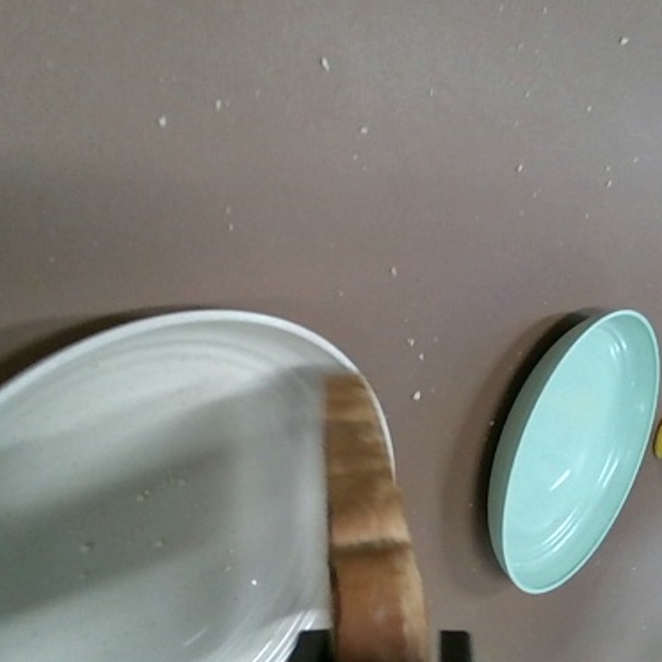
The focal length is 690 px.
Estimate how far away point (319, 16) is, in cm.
24.0
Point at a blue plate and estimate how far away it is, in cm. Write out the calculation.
Location: (577, 427)
Opposite edges: (511, 579), (634, 312)
Size in the image = sqrt((634 - 511)**2 + (579 - 312)**2) = 294 px
Real size ~ 19.5 cm
Depth = focal length * real size / size in the image = 690 * 19.5 / 294 = 45.8 cm
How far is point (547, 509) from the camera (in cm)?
49.4
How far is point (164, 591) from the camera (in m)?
0.257
